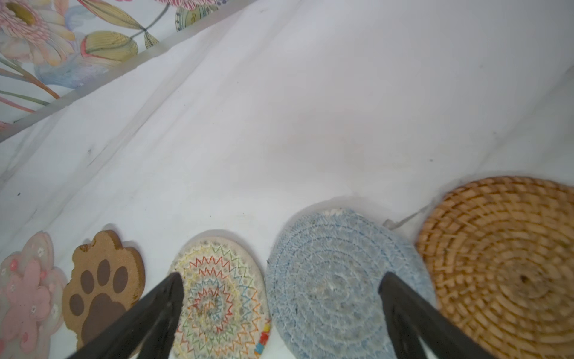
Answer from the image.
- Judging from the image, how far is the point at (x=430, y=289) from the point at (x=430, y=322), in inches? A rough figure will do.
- 3 inches.
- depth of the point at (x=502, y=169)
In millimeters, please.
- 122 millimeters.
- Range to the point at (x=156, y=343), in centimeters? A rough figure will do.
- 8 centimeters.
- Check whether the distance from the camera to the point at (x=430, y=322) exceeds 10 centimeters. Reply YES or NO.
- NO.
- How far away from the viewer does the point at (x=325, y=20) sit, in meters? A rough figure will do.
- 0.17 meters.
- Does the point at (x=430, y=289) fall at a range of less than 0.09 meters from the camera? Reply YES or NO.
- NO.
